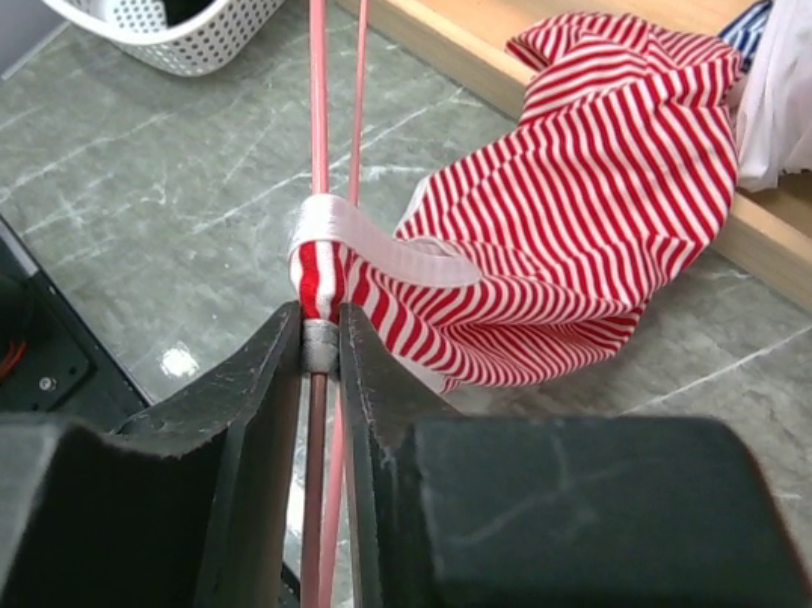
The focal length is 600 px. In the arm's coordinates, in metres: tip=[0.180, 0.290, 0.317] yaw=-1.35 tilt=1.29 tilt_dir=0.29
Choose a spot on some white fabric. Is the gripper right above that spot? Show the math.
White fabric: pixel (773, 125)
Where the gripper would land: (319, 316)
Error right in the picture: about 0.231 m
Error up in the picture: about 0.173 m
Picture right, in the arm's axes = (cos(yaw), sin(yaw)) = (cos(-1.35), sin(-1.35)) = (0.219, -0.976)
Picture up, in the arm's axes = (-sin(yaw), cos(yaw)) = (0.976, 0.219)
Move = error right * picture right + error up * picture up = 0.231 * (0.219, -0.976) + 0.173 * (0.976, 0.219) = (0.219, -0.188) m
New position = tip + move = (0.180, 0.290) + (0.219, -0.188) = (0.399, 0.102) m
Length of the move = sqrt(0.219^2 + (-0.188)^2) = 0.289 m
Lined up (within 0.02 m)? 0.289 >= 0.02, so no
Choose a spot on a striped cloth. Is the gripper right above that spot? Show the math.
Striped cloth: pixel (529, 257)
Where the gripper would land: (319, 316)
Error right in the picture: about 0.080 m
Error up in the picture: about 0.111 m
Picture right, in the arm's axes = (cos(yaw), sin(yaw)) = (cos(-1.35), sin(-1.35)) = (0.219, -0.976)
Picture up, in the arm's axes = (-sin(yaw), cos(yaw)) = (0.976, 0.219)
Move = error right * picture right + error up * picture up = 0.080 * (0.219, -0.976) + 0.111 * (0.976, 0.219) = (0.126, -0.054) m
New position = tip + move = (0.180, 0.290) + (0.126, -0.054) = (0.306, 0.236) m
Length of the move = sqrt(0.126^2 + (-0.054)^2) = 0.137 m
Lined up (within 0.02 m)? 0.137 >= 0.02, so no
